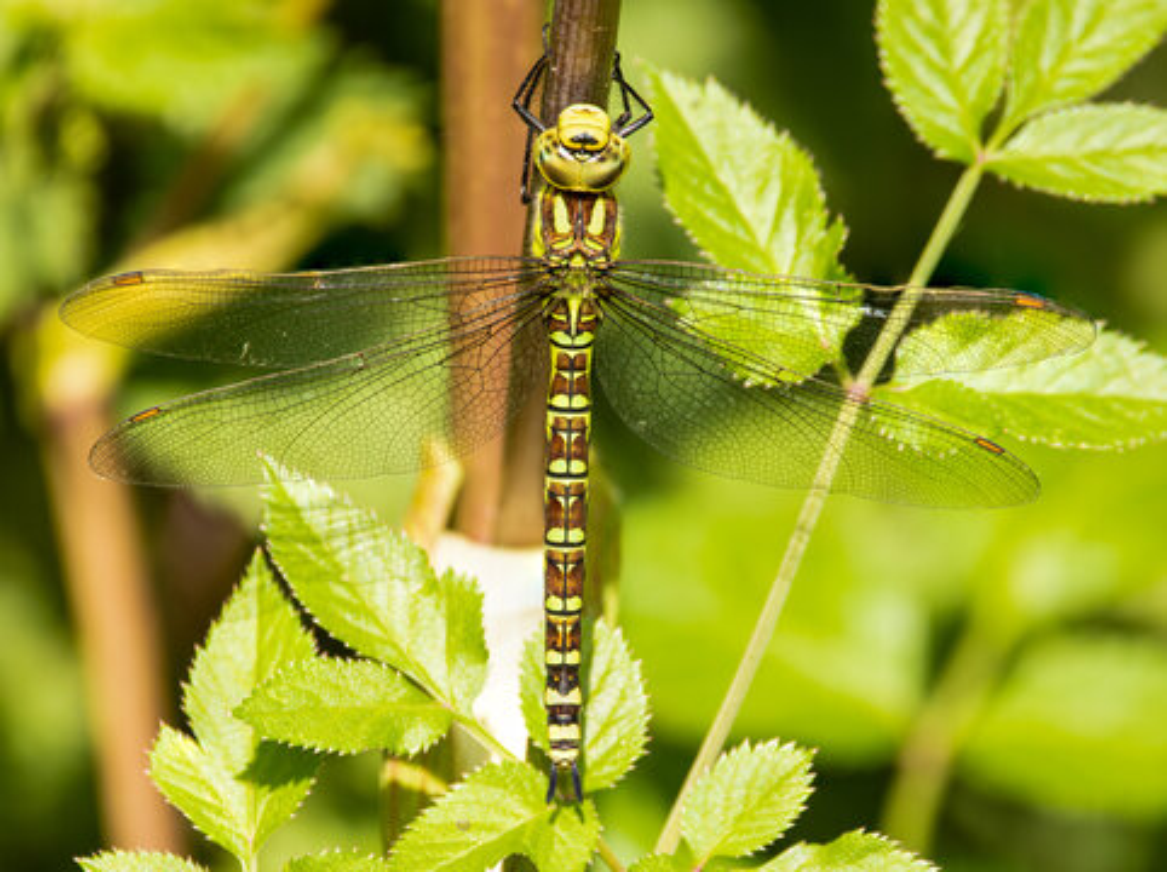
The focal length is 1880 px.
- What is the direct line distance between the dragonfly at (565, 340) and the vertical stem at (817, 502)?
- about 55 mm
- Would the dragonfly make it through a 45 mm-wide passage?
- no
